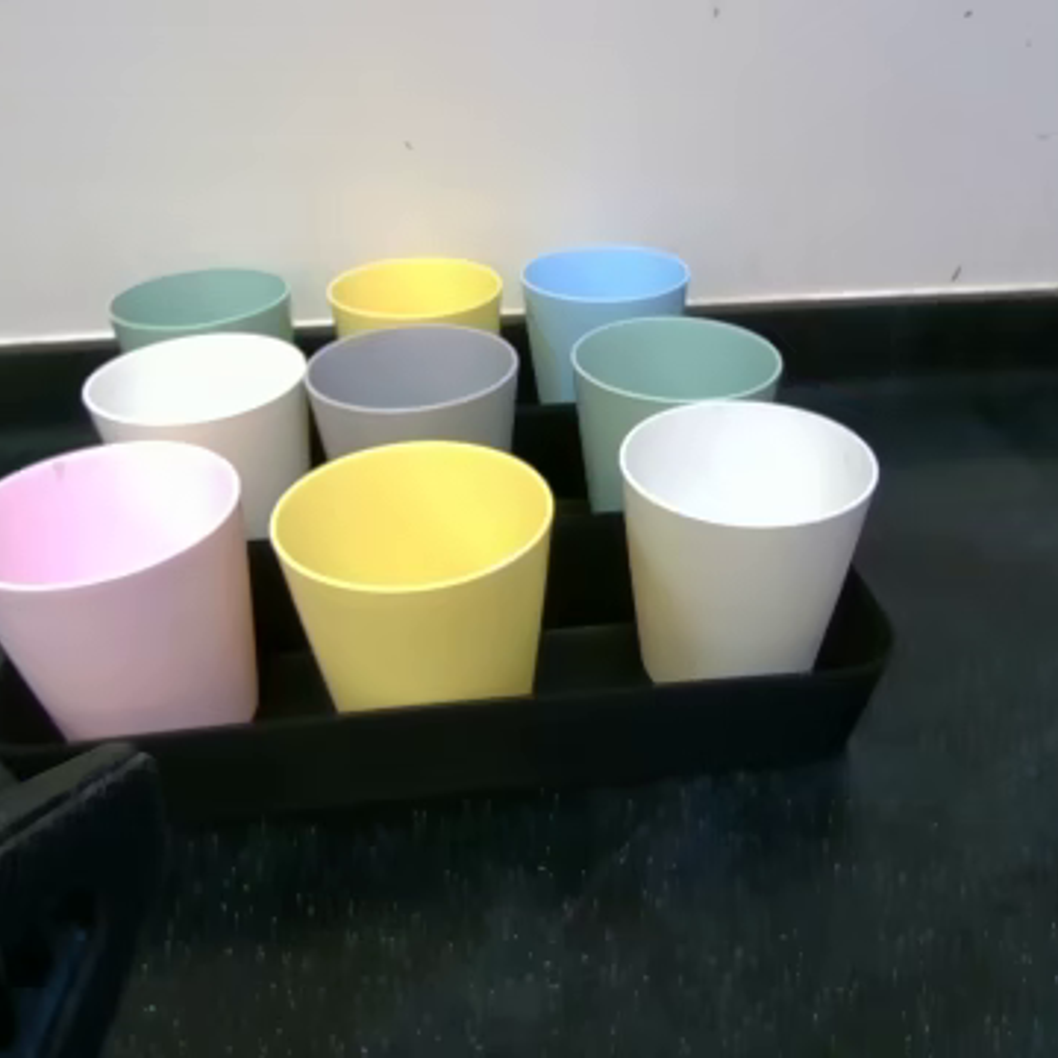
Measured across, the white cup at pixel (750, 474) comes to 6.3 centimeters.
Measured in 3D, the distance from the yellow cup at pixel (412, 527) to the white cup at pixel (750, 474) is 10.9 centimeters.
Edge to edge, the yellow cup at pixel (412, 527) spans 6.5 centimeters.
